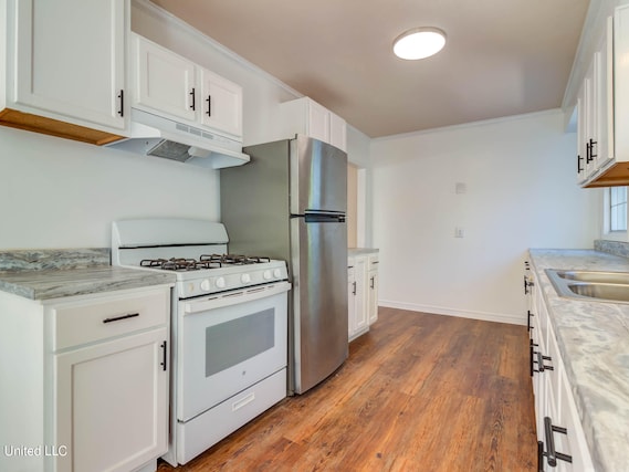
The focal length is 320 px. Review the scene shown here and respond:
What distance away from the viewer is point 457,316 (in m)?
3.97

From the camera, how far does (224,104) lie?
2082mm

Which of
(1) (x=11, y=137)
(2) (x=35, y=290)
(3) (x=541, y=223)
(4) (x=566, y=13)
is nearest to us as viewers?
(2) (x=35, y=290)

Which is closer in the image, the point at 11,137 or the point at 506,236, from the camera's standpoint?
the point at 11,137

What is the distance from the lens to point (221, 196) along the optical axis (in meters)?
2.39

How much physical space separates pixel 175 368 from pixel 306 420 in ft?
2.74

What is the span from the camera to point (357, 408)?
1982mm

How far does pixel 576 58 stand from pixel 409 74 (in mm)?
1217

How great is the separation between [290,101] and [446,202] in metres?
2.38

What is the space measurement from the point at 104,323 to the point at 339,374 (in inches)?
68.1

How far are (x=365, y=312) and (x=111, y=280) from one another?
96.0 inches

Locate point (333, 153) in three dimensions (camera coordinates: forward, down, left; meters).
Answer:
(2.38, -0.62, -0.15)

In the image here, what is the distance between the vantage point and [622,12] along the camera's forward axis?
4.10 feet

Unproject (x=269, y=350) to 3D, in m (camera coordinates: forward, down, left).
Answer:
(1.92, 0.69, 0.27)

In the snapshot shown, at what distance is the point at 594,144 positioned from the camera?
1.70 m

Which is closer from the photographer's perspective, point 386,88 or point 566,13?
point 566,13

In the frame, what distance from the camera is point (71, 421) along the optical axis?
118cm

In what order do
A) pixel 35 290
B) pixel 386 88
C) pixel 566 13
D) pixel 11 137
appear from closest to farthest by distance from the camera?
1. pixel 35 290
2. pixel 11 137
3. pixel 566 13
4. pixel 386 88

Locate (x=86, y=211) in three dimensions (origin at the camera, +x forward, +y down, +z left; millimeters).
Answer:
(1714, -128, 1186)

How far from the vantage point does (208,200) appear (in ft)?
7.68

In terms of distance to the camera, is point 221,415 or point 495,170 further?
point 495,170

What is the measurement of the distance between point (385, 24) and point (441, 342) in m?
2.75

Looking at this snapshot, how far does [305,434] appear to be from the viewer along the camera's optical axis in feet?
5.68
